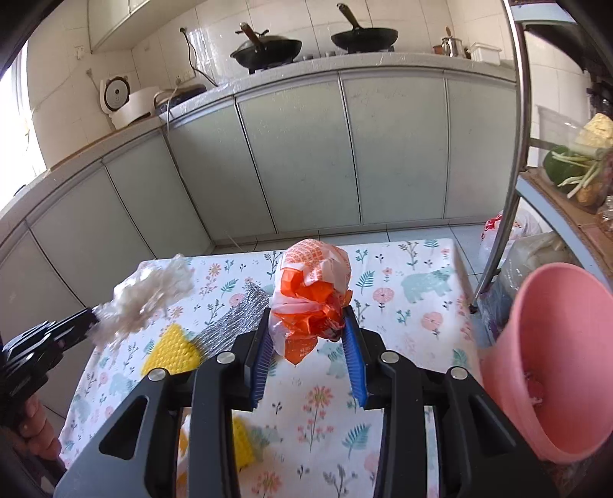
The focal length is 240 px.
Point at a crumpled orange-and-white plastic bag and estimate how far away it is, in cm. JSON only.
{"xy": [312, 291], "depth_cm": 10.5}
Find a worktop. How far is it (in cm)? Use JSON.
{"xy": [402, 303], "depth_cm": 22.6}
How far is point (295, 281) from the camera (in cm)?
10.5
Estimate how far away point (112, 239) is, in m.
0.58
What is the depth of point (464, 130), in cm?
67.1
